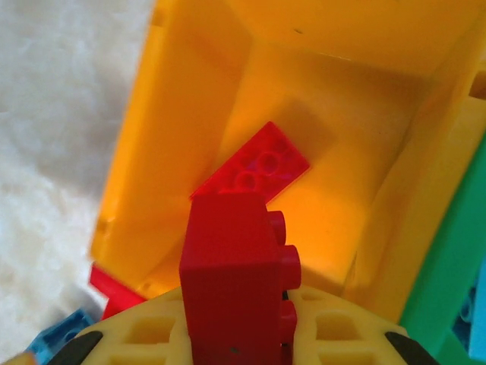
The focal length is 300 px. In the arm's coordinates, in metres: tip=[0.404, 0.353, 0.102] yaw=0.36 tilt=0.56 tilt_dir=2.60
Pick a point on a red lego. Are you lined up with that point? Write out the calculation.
Red lego: at (231, 273)
Where the gripper would land: (298, 242)
Gap right in the image: about 0.012 m (as if seen from straight overhead; perspective puts the point's pixel left of the landing spot)
Gap up in the image: about 0.020 m (as if seen from straight overhead; perspective puts the point's pixel below the landing spot)
Image right, in the arm's axes = (cos(yaw), sin(yaw)) = (cos(0.36), sin(0.36)) = (0.936, 0.352)
Image up, in the arm's axes = (-sin(yaw), cos(yaw)) = (-0.352, 0.936)
Move = gap right * image right + gap up * image up = 0.012 * (0.936, 0.352) + 0.020 * (-0.352, 0.936) = (0.004, 0.023) m
New position = tip + move = (0.404, 0.353) + (0.004, 0.023) = (0.408, 0.376) m
Length of the move = sqrt(0.004^2 + 0.023^2) = 0.023 m
Lined up (within 0.02 m)? 0.023 >= 0.02, so no
